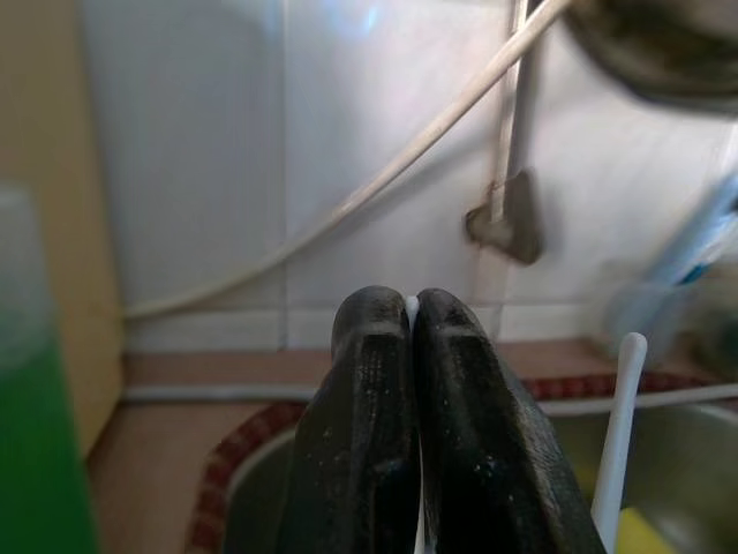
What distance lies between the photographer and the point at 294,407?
0.315 m

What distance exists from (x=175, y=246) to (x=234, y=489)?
0.176 metres

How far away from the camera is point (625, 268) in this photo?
0.399 metres

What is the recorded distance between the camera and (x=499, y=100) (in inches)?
13.33

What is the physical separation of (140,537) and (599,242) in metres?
0.395

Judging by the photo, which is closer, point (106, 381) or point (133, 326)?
point (106, 381)

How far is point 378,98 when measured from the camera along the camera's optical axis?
0.336m

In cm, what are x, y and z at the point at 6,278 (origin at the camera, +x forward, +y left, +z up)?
(10.1, 8.0, -0.1)

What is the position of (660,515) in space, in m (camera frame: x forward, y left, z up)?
(0.389, -0.244, -0.204)

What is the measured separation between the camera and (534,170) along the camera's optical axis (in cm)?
37.3

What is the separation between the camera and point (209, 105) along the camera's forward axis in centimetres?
31.6

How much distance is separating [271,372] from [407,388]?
30.2 centimetres

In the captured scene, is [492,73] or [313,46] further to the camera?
[313,46]

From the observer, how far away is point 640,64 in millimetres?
324

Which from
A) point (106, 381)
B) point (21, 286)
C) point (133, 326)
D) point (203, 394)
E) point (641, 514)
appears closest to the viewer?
point (21, 286)

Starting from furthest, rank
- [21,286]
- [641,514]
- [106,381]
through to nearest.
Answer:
1. [641,514]
2. [106,381]
3. [21,286]

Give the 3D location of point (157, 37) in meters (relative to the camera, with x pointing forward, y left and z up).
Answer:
(0.298, 0.138, 0.152)

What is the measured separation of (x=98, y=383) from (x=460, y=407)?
253mm

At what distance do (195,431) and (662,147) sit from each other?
423mm

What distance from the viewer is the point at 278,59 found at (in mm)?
317

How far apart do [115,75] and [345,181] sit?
165 mm

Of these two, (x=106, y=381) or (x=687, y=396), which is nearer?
(x=106, y=381)

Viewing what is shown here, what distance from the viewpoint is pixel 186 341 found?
0.362 metres
